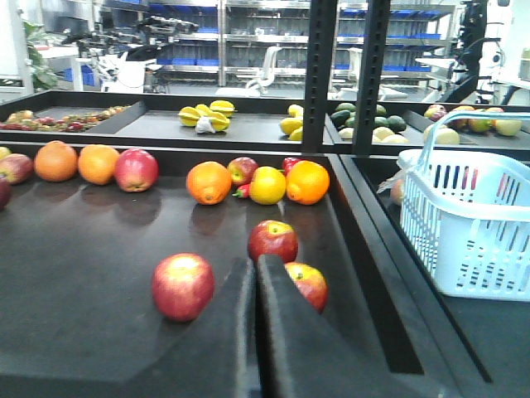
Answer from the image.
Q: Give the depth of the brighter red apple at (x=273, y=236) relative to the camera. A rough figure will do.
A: 59 centimetres.
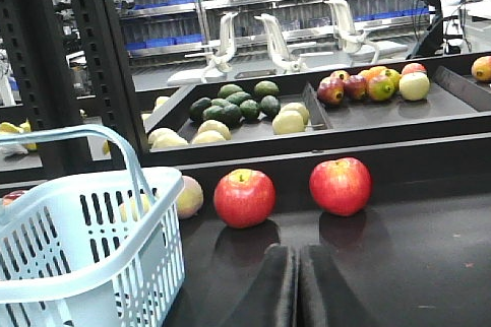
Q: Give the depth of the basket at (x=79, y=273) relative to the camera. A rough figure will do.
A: 42 centimetres.
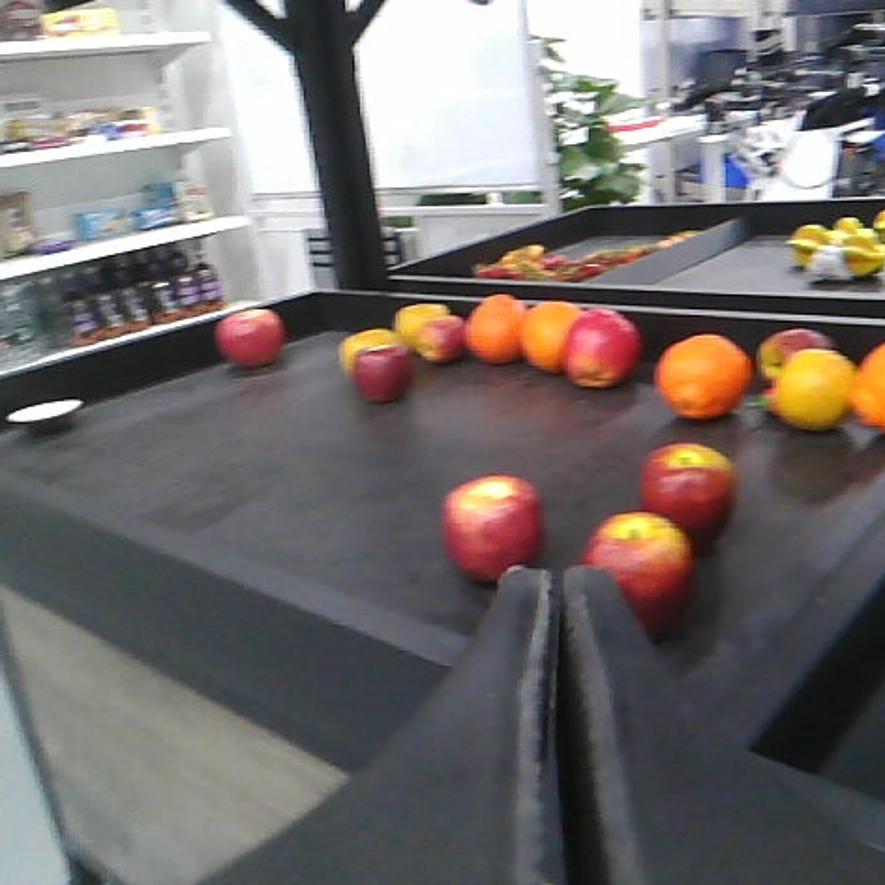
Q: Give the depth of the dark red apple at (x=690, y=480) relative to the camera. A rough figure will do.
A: 69 centimetres.
